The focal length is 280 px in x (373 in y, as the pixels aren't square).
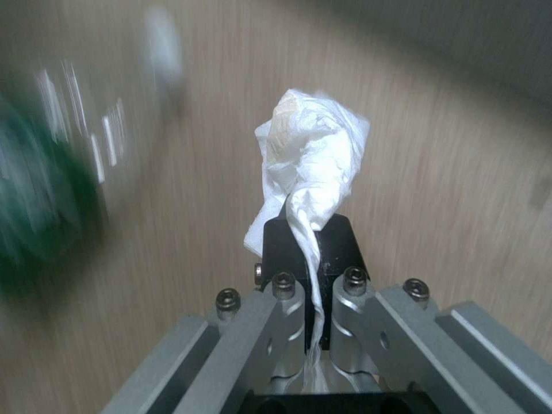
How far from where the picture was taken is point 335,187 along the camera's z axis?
0.126 meters

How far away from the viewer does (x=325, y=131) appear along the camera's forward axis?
5.22 inches

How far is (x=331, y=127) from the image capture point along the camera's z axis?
133 millimetres

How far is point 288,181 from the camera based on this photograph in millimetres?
145

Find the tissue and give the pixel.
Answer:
(311, 156)
